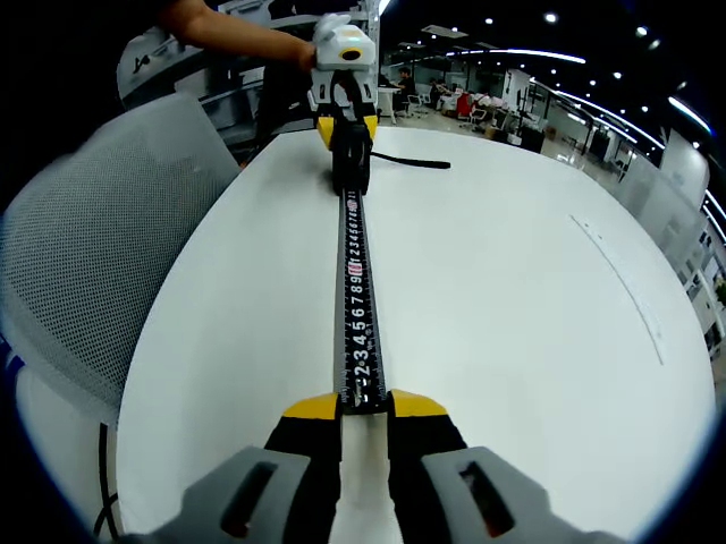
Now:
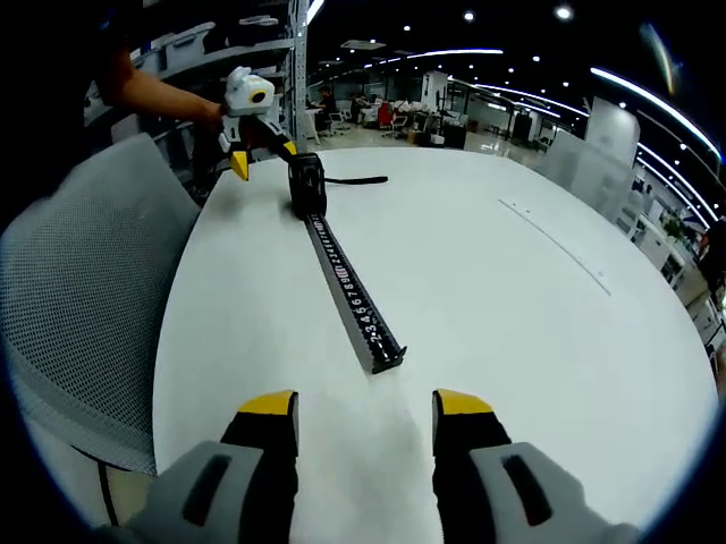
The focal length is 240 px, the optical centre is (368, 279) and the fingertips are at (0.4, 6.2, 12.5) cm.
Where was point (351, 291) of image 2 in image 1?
[356, 296]
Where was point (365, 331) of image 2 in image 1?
[353, 345]
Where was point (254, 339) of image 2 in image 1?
[245, 325]
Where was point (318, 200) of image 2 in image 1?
[359, 174]
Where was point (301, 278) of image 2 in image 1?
[311, 264]
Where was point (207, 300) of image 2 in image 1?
[210, 269]
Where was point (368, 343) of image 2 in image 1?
[347, 359]
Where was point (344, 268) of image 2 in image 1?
[361, 263]
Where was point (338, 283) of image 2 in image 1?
[345, 282]
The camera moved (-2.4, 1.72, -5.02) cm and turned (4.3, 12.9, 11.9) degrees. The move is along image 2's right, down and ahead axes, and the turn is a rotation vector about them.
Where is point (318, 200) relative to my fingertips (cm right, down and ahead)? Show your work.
Match in image 1: (359, 174)
Lens distortion: small
Without the rotation = (359, 174) rotated by (-4.3, -12.9, -11.9) degrees = (285, 200)
Parallax in x = 285 - 318 = -33 px
Pixels from centre = 285 - 368 = -83 px
Depth = (focal length * move right - pixels from centre * move ahead) / parallax = (240 * (-2.4) - (-83) * (-5.02)) / (-33) = (-576 - 416.66) / (-33) = -992.66 / (-33) = 30.1 cm
Right of the camera: about -6.7 cm
Down from the camera: about -10.6 cm
Offset = (right, down, depth) - fingertips = (-6.7, -10.6, 30.1) - (0.4, 6.2, 12.5) = (-7.1, -16.8, 17.6) cm
Between the fingers? no
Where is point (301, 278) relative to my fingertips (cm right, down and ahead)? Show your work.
Match in image 1: (311, 264)
Lens distortion: small
Without the rotation = (311, 264) rotated by (-4.3, -12.9, -11.9) degrees = (250, 301)
Parallax in x = 250 - 301 = -51 px
Pixels from centre = 250 - 368 = -118 px
Depth = (focal length * move right - pixels from centre * move ahead) / parallax = (240 * (-2.4) - (-118) * (-5.02)) / (-51) = (-576 - 592.36) / (-51) = -1168.36 / (-51) = 22.9 cm
Right of the camera: about -6.6 cm
Down from the camera: about -0.1 cm
Offset = (right, down, depth) - fingertips = (-6.6, -0.1, 22.9) - (0.4, 6.2, 12.5) = (-7.0, -6.3, 10.4) cm
Between the fingers? no
